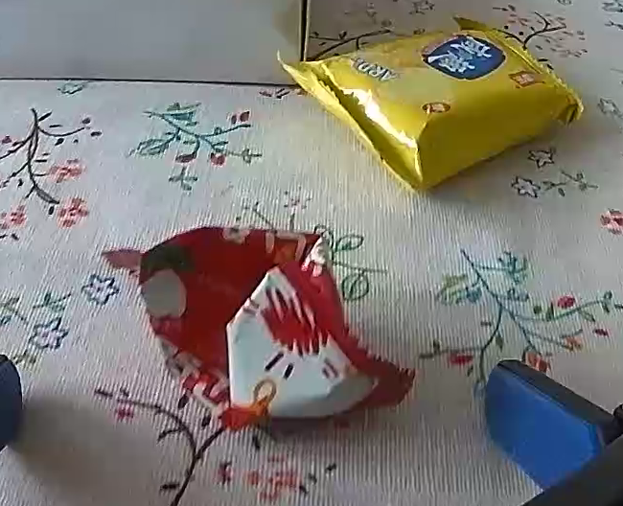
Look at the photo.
Relative to the camera, the box @ (106, 29) is deeper than point (414, 150) by 31 mm.
Relative to the camera, the yellow packet @ (437, 101) sits at a depth of 202 mm.
From the box @ (106, 29) to the yellow packet @ (437, 101) it is 111 mm.
